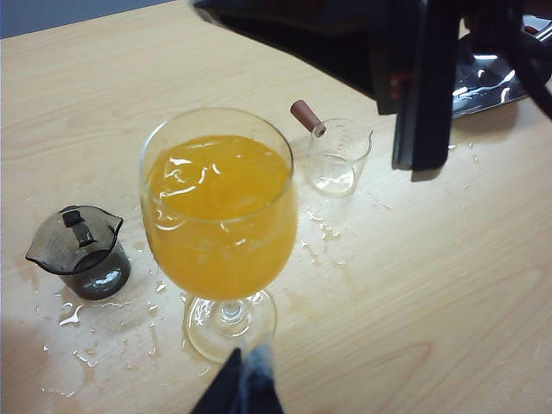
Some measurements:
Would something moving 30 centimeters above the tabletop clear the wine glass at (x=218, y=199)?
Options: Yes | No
Yes
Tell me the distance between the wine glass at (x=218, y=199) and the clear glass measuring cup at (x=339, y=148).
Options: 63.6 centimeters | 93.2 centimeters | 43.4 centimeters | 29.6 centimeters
29.6 centimeters
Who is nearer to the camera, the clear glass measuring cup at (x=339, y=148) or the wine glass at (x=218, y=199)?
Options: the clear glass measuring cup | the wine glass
the wine glass
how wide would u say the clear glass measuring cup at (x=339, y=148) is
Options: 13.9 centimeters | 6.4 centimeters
6.4 centimeters
